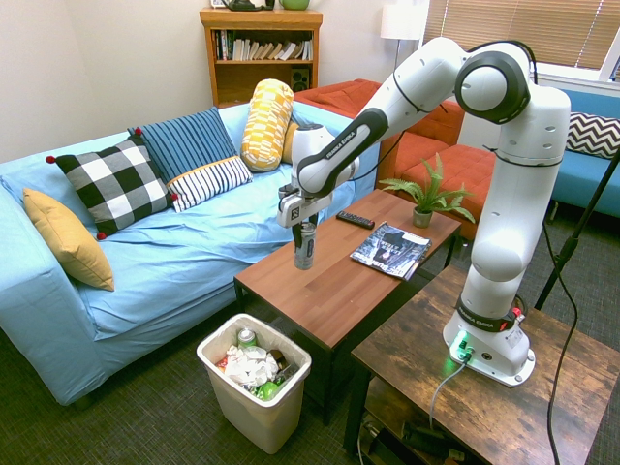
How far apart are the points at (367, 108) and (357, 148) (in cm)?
7.9
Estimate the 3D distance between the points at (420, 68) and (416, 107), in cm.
7.0
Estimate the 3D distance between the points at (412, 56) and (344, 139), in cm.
19.7
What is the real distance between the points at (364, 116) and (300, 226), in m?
0.40
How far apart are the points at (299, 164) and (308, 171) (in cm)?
3.7
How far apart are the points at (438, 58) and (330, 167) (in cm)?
28.9
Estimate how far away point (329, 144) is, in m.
0.82
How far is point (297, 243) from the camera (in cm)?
112.4
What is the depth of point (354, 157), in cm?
80.6
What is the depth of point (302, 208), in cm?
103.9
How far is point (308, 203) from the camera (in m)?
1.05
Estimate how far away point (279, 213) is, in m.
1.01
